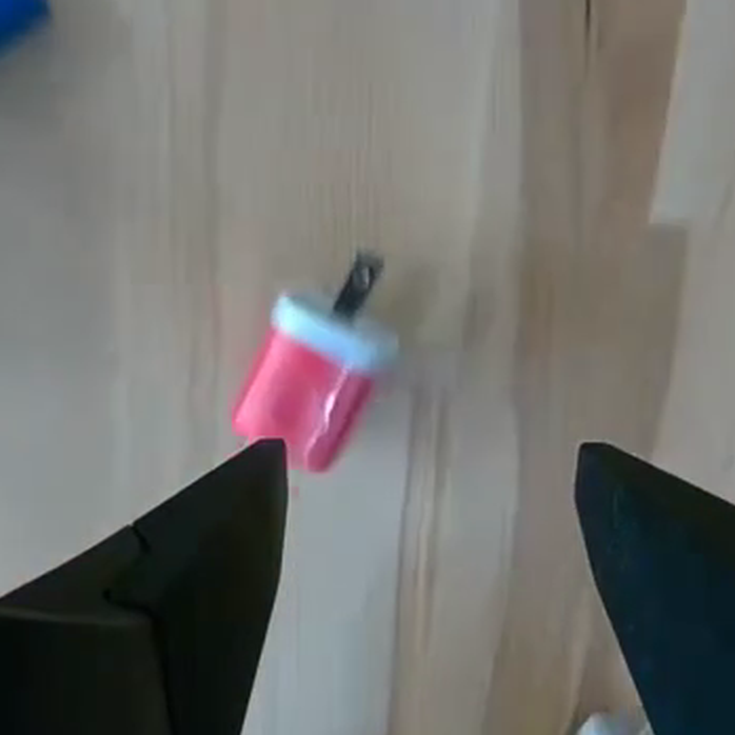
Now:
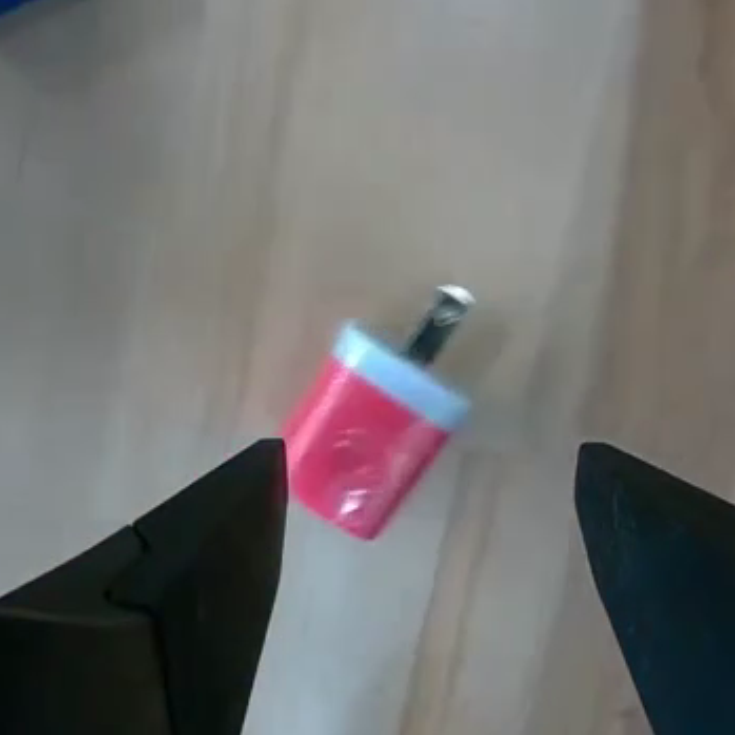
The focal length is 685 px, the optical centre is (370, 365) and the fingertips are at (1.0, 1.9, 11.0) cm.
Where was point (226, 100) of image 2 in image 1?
[161, 110]
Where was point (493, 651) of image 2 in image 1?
[462, 564]
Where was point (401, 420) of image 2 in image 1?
[333, 371]
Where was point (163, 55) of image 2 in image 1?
[105, 81]
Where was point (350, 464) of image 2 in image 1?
[296, 413]
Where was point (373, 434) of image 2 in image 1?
[312, 386]
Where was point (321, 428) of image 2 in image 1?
[267, 387]
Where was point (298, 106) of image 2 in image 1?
[220, 104]
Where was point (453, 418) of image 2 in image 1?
[381, 363]
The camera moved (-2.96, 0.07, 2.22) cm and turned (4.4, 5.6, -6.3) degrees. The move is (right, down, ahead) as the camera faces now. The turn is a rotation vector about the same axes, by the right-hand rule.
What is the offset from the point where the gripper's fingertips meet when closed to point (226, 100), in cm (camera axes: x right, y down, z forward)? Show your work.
Match in image 1: (161, 110)
Lens distortion: small
Corrected for the turn = (161, 110) rotated by (-4.4, -5.6, 6.3) degrees = (119, 136)
Disparity in x = 119 - 226 = -107 px
Pixels from centre = 119 - 370 = -251 px
Depth = (focal length * move right - pixels from centre * move ahead) / disparity = (685 * (-2.96) - (-251) * 2.22) / (-107) = (-2027.6 - (-557.22)) / (-107) = -1470.38 / (-107) = 13.7 cm
Right of the camera = (x - centre x) * depth / focal length = (226 - 370) * 13.7 / 685 = -2.9 cm
Down from the camera = (y - centre y) * depth / focal length = (100 - 365) * 13.7 / 685 = -5.3 cm
From the fingertips = (right, down, depth) - fingertips = (-2.9, -5.3, 13.7) - (1.0, 1.9, 11.0) = (-3.9, -7.2, 2.7) cm
Would closing now pinch that exact spot? no
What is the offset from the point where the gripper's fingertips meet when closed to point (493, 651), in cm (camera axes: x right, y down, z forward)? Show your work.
Match in image 1: (462, 564)
Lens distortion: small
Corrected for the turn = (462, 564) rotated by (-4.4, -5.6, 6.3) degrees = (370, 626)
Disparity in x = 370 - 493 = -123 px
Pixels from centre = 370 - 370 = 0 px
Depth = (focal length * move right - pixels from centre * move ahead) / disparity = (685 * (-2.96) - 0 * 2.22) / (-123) = (-2027.6 - 0) / (-123) = -2027.6 / (-123) = 16.5 cm
Right of the camera = (x - centre x) * depth / focal length = (493 - 370) * 16.5 / 685 = 3.0 cm
Down from the camera = (y - centre y) * depth / focal length = (651 - 365) * 16.5 / 685 = 6.9 cm
From the fingertips = (right, down, depth) - fingertips = (3.0, 6.9, 16.5) - (1.0, 1.9, 11.0) = (2.0, 5.0, 5.5) cm
Would closing now pinch that exact spot? no
